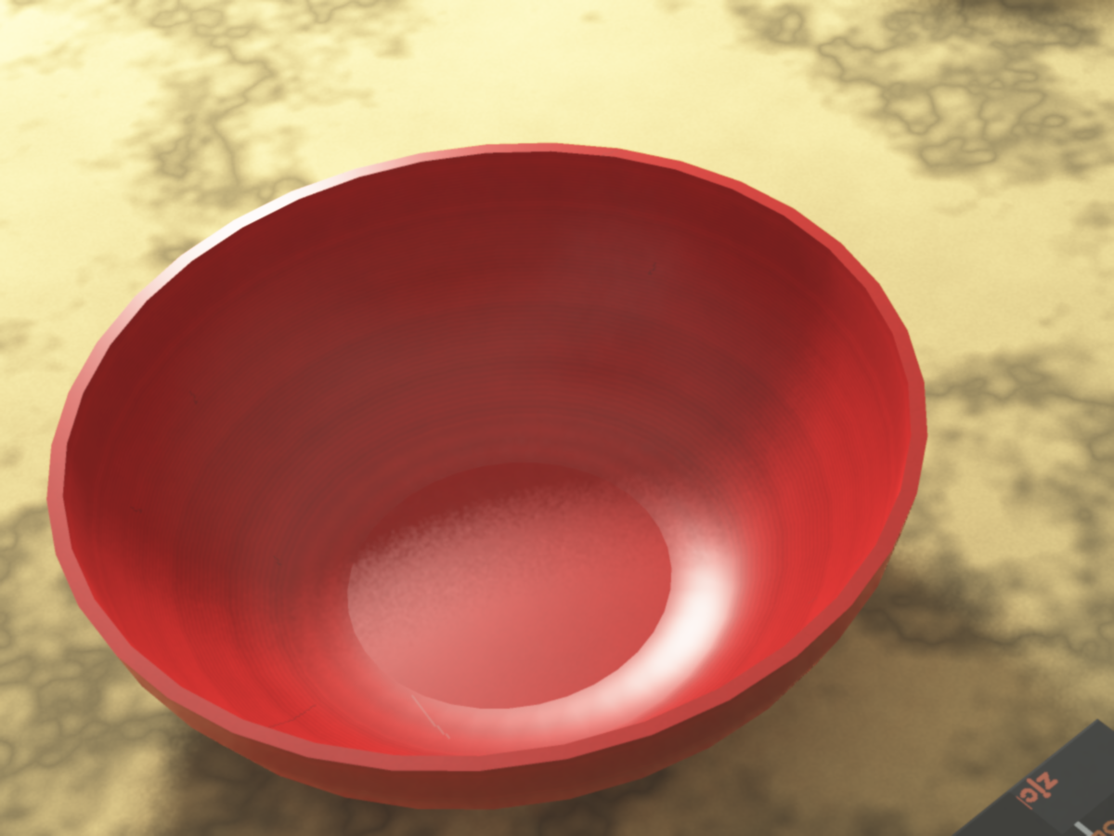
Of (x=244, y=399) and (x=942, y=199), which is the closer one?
(x=244, y=399)

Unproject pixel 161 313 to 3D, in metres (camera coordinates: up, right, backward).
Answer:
(0.021, -0.080, -0.454)

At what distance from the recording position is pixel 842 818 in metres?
0.408

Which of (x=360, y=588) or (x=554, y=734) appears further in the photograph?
(x=360, y=588)

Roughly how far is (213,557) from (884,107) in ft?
0.703

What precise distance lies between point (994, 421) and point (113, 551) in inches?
7.36

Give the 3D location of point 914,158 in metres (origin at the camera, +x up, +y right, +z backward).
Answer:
(0.063, 0.087, -0.542)

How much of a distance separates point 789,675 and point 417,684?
8.9 centimetres

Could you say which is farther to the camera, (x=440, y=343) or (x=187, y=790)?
(x=440, y=343)

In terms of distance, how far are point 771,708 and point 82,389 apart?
0.147m

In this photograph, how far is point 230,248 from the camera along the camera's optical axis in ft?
1.522

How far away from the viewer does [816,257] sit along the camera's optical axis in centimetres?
44.7

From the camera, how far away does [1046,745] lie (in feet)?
1.365

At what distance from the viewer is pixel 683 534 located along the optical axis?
0.455 metres

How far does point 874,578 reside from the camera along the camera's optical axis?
0.384m

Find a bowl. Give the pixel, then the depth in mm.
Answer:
(489,472), 473 mm

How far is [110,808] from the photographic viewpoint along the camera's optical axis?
1.392ft

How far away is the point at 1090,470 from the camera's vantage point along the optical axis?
0.464 meters
